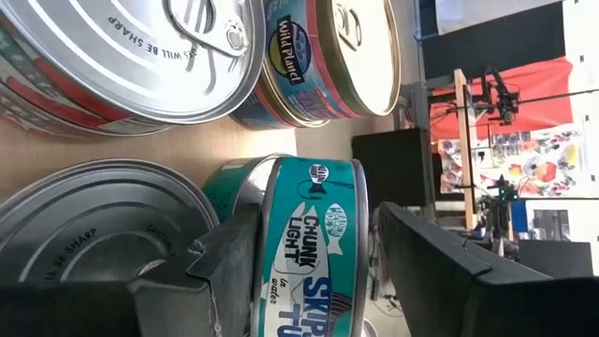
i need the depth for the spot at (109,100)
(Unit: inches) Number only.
2.8

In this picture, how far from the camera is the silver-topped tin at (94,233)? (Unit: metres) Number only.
0.093

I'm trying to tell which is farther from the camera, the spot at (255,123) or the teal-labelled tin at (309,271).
spot at (255,123)

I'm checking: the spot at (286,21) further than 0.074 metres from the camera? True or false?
True.

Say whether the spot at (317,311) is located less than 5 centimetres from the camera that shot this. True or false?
False.

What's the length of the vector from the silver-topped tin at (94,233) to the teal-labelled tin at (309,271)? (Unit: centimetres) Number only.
6.7

